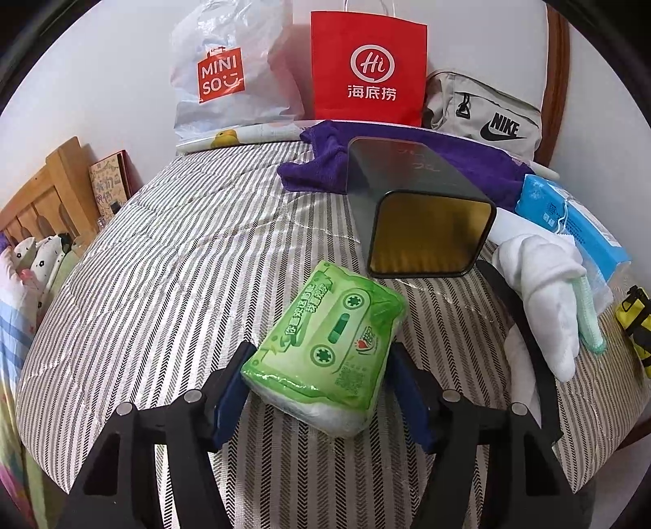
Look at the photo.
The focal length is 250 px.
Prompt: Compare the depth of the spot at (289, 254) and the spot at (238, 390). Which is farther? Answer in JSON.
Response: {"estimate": "spot at (289, 254)"}

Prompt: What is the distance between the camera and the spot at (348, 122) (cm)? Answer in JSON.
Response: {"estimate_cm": 35.2}

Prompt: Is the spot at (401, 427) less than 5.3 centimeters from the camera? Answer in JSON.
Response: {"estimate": false}

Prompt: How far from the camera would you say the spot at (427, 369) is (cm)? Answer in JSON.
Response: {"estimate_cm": 11.7}

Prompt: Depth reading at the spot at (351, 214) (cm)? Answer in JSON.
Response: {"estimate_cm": 21.5}

